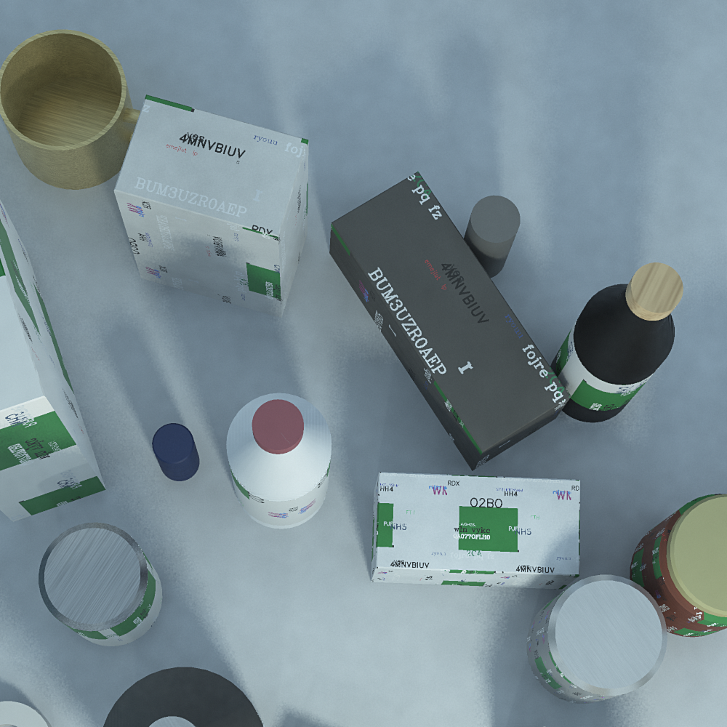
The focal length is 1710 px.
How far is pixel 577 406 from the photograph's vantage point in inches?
45.77

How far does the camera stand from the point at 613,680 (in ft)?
3.420

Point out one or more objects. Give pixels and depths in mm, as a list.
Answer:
- bottle (280,459): 1010 mm

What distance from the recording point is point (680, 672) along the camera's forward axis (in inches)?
45.45

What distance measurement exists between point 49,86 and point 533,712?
1.831 ft

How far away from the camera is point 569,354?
110.6 cm

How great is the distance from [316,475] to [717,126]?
43.1 centimetres

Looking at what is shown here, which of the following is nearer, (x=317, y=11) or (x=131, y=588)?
(x=131, y=588)

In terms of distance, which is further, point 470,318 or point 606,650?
point 470,318

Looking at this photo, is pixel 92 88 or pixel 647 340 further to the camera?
pixel 92 88

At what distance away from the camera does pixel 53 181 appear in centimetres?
120.9

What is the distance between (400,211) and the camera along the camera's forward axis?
115.3 centimetres

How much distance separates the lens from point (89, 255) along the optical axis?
3.969 ft

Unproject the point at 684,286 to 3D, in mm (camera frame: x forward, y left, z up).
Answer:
(1220, -229, 55)

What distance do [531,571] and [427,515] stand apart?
74mm

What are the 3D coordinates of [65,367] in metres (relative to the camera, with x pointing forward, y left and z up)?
(1.190, 0.207, -0.003)

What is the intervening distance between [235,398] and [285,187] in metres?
0.207

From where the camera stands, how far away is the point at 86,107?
1.232 metres
